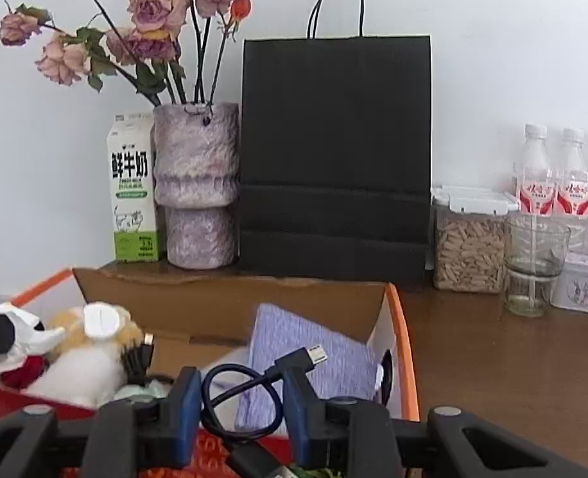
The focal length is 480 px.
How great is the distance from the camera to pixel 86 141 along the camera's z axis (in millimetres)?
811

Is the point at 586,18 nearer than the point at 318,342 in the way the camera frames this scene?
No

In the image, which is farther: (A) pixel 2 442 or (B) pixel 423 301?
(B) pixel 423 301

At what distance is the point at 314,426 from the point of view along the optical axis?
0.095 metres

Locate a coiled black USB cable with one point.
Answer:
(255, 393)

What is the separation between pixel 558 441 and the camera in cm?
30.0

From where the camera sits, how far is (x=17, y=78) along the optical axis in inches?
32.03

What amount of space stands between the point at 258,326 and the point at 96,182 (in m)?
0.630

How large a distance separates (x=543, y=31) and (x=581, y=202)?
251 mm

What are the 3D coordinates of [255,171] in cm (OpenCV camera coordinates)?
(-5.1, -9.1, 63.5)

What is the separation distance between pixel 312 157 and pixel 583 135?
0.402 meters

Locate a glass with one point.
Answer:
(534, 268)

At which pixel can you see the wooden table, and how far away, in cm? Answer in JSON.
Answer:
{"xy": [563, 380], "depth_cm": 38.4}

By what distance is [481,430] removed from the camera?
0.080 m

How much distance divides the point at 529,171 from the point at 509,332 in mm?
245

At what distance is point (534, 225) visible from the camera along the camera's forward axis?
54.8cm

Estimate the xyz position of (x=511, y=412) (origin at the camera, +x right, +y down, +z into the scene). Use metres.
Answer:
(0.181, 0.137, 0.344)

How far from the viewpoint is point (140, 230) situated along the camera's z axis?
2.356 feet

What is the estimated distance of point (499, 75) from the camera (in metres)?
0.622
